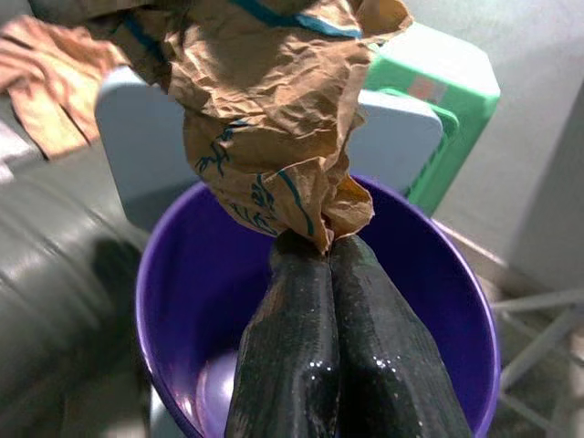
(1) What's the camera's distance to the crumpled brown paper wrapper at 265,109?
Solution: around 8.9 cm
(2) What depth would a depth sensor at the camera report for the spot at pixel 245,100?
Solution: around 9.4 cm
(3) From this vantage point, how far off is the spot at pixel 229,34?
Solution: around 10.2 cm
